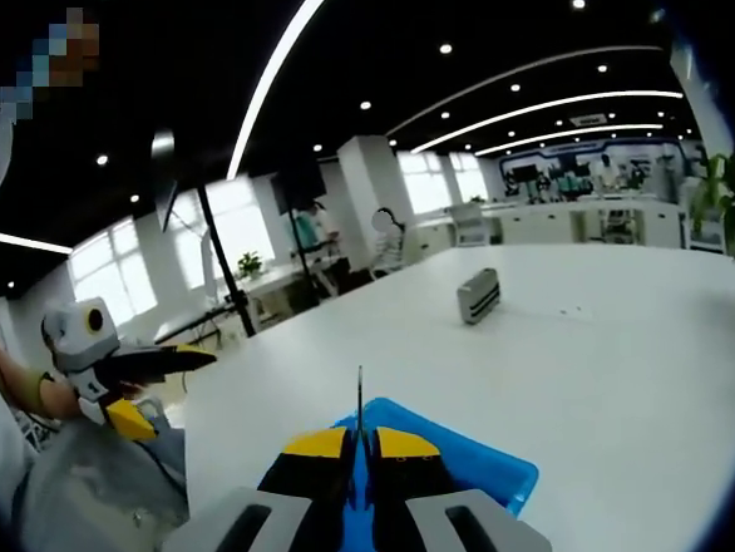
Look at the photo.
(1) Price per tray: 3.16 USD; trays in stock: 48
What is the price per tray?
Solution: 3.16 USD
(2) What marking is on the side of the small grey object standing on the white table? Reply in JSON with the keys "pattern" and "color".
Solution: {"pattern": "stripes", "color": "black"}
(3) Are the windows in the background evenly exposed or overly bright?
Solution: Overly bright, washed out
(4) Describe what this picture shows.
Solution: A wide-angle view of a bright office with a black ceiling, where a gripper with yellow and black fingers is over a blue tray at a white table with a small grey object on it.
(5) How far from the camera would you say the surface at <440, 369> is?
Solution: about 33.7 cm
